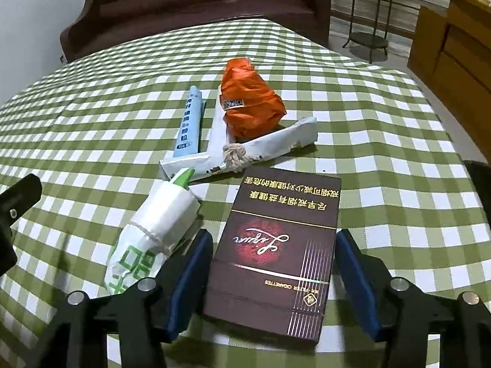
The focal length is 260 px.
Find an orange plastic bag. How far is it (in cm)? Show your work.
Location: (254, 110)
Edges: (224, 117), (266, 83)
Size in pixels = sqrt((266 - 224)^2 + (117 - 83)^2) = 54 px
Real size ≈ 3.7 cm
Depth = focal length * real size / size in pixels = 260 * 3.7 / 54 = 17.8 cm
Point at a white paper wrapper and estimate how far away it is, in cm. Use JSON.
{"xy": [224, 155], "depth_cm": 16.7}
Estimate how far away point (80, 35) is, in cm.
124.4
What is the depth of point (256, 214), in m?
0.12
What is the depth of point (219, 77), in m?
0.25
